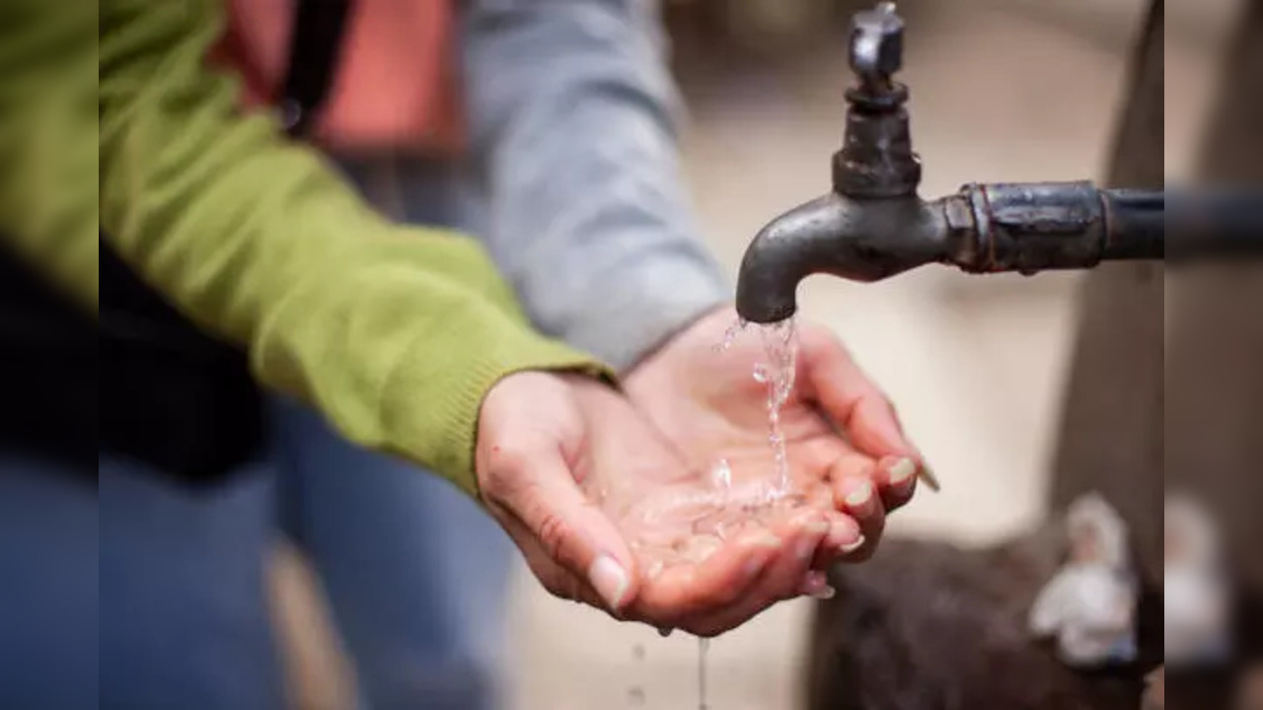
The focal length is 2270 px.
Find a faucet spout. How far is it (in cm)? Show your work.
Pixel: (835, 249)
Opposite edges: (736, 282), (943, 214)
Apparent size = √((943 - 736)² + (282 - 214)²) = 218 px
Real size ≈ 8.5 cm
Depth = focal length × real size / apparent size = 2270 × 8.5 / 218 = 88.5 cm
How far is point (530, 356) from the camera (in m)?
1.019
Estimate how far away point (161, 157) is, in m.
1.116
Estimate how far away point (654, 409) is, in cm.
105.6
